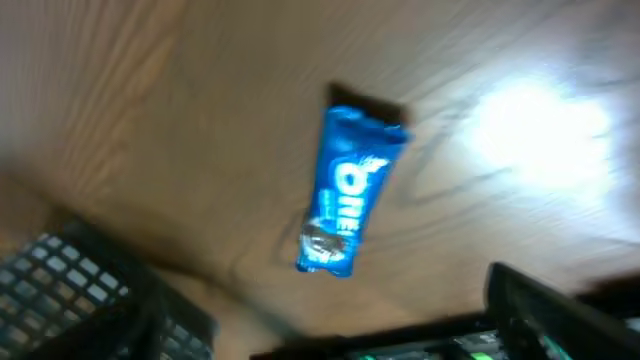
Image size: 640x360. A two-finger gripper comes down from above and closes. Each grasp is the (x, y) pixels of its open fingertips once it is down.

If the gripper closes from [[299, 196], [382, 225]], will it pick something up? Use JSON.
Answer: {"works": true}

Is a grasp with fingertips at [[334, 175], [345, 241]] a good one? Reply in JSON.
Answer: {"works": false, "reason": "too_narrow"}

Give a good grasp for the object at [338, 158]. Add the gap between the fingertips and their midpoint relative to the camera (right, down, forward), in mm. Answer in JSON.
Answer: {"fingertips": [[302, 202], [376, 230]], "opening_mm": 74, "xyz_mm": [20, 35, 302]}

